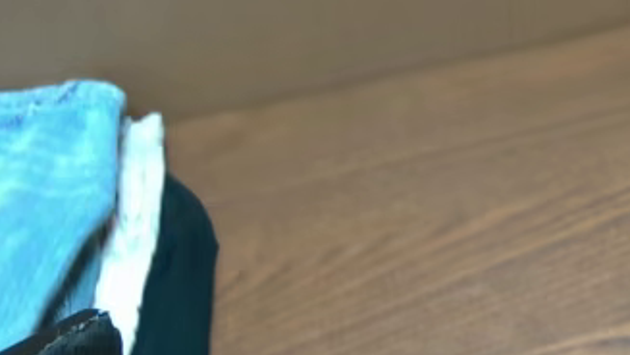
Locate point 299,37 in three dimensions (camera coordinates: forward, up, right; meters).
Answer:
(0.594, 0.132, -0.013)

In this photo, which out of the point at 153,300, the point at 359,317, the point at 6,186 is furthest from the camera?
the point at 6,186

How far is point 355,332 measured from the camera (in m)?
0.346

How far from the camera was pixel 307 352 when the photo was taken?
0.343 meters

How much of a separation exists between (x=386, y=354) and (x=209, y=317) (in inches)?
4.35

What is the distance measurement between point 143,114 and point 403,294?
362 mm

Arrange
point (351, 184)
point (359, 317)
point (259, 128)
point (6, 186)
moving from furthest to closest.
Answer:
point (259, 128)
point (351, 184)
point (6, 186)
point (359, 317)

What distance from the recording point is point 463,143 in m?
0.480

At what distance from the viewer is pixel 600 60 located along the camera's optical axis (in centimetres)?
54.6

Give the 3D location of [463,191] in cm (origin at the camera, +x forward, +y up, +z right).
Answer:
(42.8, -1.0, 10.4)

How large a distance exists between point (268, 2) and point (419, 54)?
0.155 meters

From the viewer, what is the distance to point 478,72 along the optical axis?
22.94 inches

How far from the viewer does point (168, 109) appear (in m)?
0.625

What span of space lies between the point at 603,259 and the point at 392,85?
30.6cm

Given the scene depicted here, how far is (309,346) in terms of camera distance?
0.347 meters

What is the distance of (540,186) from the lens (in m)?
0.411

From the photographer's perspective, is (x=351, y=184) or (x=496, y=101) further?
(x=496, y=101)

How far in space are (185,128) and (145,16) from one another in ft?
0.354

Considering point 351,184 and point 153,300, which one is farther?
point 351,184

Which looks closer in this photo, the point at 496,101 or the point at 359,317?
the point at 359,317

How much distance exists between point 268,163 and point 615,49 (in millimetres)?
347

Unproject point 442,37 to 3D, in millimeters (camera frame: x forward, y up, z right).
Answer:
(606, 139, 127)

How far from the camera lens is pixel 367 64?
2.021 ft
